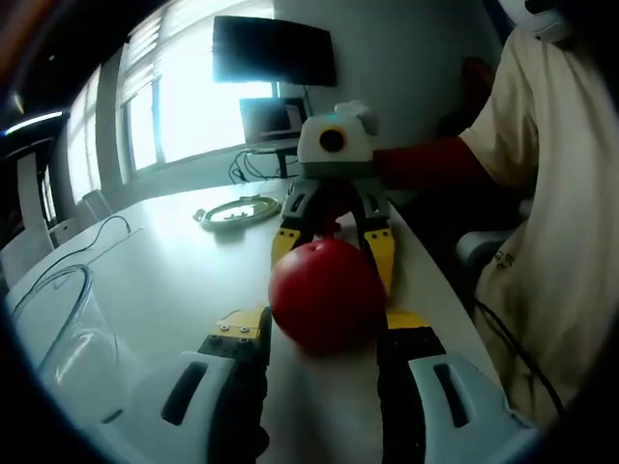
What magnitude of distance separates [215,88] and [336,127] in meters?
1.43

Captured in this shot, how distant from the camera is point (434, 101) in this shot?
35.61 inches

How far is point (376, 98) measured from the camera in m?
0.94

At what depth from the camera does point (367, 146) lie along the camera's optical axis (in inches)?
7.05

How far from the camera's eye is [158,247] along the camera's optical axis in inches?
10.34

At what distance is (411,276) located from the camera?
163mm

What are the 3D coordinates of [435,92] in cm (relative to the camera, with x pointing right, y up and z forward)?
(71.5, 76.6, 87.6)

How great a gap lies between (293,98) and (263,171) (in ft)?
1.52

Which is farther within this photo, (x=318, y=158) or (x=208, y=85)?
(x=208, y=85)

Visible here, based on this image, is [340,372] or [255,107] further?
[255,107]

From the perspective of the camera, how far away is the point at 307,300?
9.4 cm

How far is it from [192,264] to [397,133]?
1.15m

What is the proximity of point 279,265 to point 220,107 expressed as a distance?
1447 millimetres

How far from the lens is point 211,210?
0.40 meters

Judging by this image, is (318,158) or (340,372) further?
(318,158)

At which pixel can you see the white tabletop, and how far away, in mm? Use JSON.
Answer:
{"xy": [174, 271], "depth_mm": 200}

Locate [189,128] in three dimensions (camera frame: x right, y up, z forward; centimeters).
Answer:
(-94.7, 70.2, 120.8)

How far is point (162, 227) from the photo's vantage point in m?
0.36
